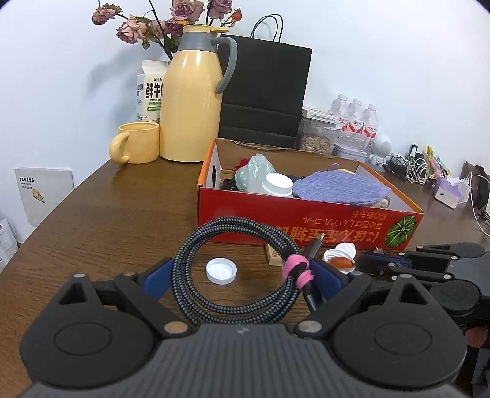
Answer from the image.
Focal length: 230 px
If a function returns true when its first argument is nearer the camera, does `check(the yellow thermos, the white bottle cap at (221,270))` return true?
no

First claim: the yellow thermos is not nearer the camera than the white bottle cap at (221,270). Second claim: the white bottle cap at (221,270) is not nearer the camera than the yellow thermos. Which is mistaken, the second claim or the first claim?
the second claim

If you scatter-plot the objects' pixel coordinates on matplotlib's default y-up axes without inverting them, which of the yellow thermos or the white bottle cap at (221,270) is plotted higher?
the white bottle cap

Counting pixel rows from the top of the image, which of the white bottle cap at (221,270) or the yellow thermos has the lower row index?
the yellow thermos

